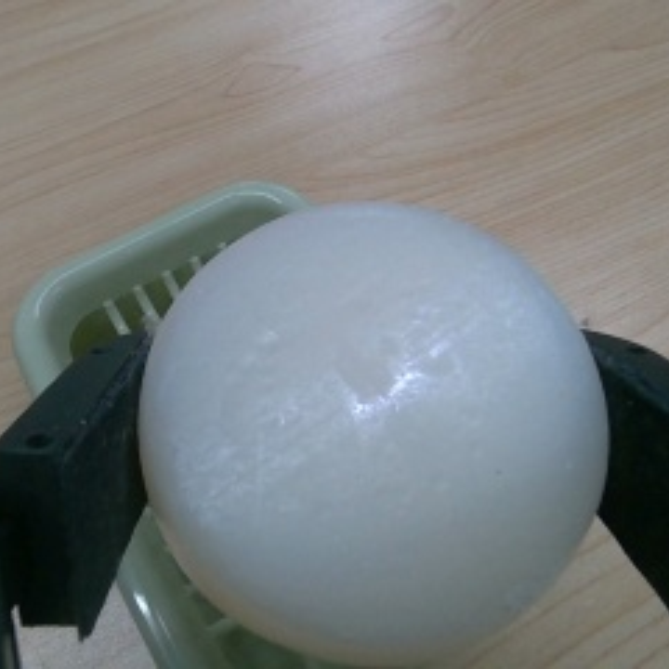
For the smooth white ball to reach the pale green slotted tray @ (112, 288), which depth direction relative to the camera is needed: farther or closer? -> farther
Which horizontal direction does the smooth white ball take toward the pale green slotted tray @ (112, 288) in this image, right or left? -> left
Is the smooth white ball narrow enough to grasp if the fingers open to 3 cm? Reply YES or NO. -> NO
